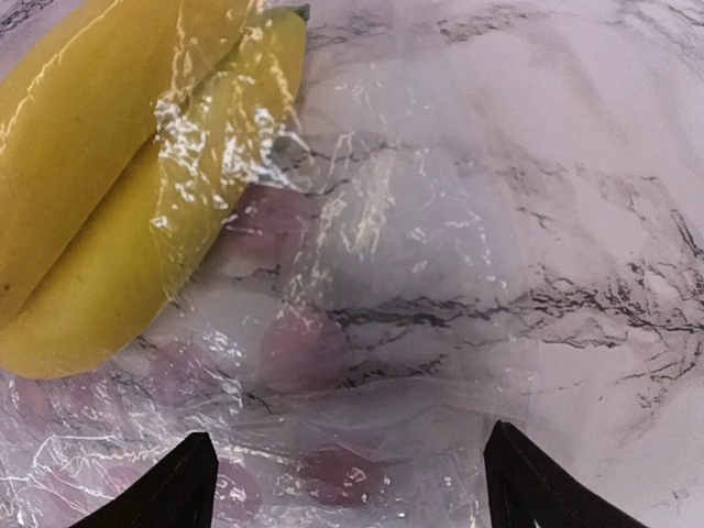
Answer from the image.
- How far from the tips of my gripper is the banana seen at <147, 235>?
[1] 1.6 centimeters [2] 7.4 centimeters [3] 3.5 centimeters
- 2
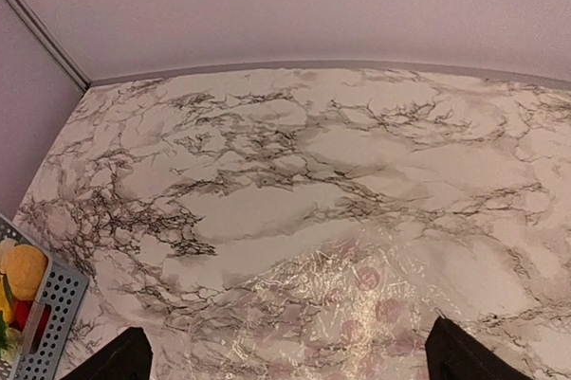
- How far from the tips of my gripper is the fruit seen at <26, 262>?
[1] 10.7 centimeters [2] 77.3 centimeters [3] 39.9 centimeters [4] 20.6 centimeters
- 3
